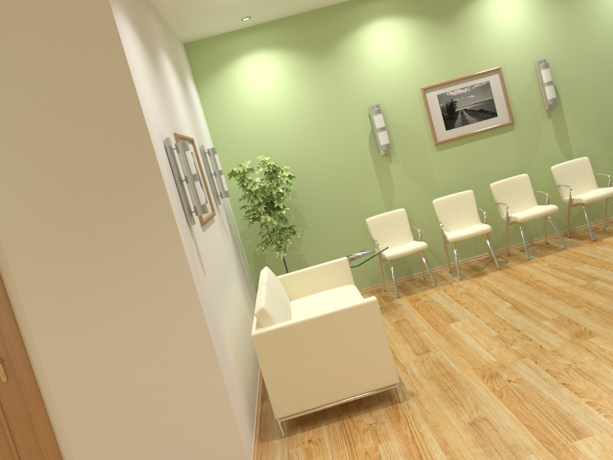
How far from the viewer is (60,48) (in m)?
3.96

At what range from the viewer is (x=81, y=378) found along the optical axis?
163 inches

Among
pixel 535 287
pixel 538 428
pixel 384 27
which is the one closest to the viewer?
pixel 538 428

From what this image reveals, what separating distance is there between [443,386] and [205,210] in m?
2.02

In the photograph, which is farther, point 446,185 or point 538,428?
point 446,185

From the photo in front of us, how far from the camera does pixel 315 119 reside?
8116mm

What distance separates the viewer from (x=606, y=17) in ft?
26.7

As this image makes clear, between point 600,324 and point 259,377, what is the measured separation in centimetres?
282

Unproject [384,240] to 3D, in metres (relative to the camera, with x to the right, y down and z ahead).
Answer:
(0.91, 0.13, 8.05)

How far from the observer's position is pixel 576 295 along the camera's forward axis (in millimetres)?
5915

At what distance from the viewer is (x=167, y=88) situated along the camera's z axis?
17.8 feet

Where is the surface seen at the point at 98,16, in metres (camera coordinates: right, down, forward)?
(-1.16, -1.19, 3.95)

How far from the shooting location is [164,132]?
4.60 m

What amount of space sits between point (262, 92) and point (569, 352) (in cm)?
475

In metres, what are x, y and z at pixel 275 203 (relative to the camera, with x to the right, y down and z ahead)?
(-0.32, -0.29, 7.47)

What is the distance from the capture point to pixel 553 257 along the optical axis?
24.4 ft

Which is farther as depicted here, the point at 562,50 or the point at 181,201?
the point at 562,50

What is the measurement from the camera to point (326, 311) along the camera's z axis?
4657 millimetres

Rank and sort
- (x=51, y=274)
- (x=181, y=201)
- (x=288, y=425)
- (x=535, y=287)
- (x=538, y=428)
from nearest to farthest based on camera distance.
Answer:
(x=538, y=428) → (x=51, y=274) → (x=181, y=201) → (x=288, y=425) → (x=535, y=287)

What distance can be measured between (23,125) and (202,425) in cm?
202

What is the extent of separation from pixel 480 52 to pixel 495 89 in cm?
48

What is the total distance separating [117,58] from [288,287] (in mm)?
3130

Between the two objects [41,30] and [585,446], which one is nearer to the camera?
[585,446]
